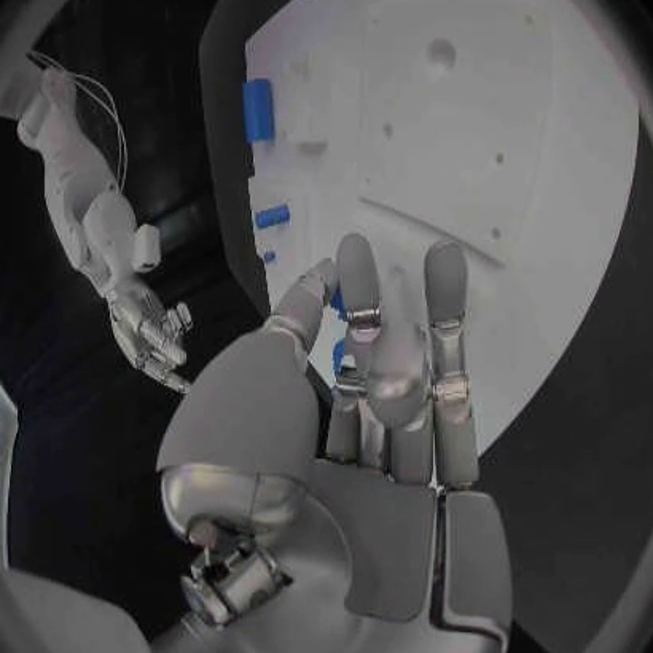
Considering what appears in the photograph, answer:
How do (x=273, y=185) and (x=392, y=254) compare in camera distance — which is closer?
(x=392, y=254)

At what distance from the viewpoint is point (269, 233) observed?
26.1 cm

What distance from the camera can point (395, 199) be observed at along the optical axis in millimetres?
120

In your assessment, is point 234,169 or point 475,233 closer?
point 475,233

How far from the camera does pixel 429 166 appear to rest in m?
0.097

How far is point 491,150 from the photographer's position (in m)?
0.069

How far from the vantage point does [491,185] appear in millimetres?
76

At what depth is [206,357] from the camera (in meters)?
0.861

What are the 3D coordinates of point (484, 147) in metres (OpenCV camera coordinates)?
(0.073, -0.067, 0.071)

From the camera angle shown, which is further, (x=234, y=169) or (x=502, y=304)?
(x=234, y=169)

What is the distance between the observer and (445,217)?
0.100m

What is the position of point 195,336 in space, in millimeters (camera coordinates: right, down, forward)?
(-635, 35, 937)

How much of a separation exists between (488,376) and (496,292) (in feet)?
0.142

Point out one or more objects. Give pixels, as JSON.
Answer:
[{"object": "board", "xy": [542, 148]}]

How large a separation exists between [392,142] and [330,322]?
156mm

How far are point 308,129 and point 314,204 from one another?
0.176 feet

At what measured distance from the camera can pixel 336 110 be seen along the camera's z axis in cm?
12.8

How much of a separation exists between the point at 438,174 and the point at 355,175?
0.061 m
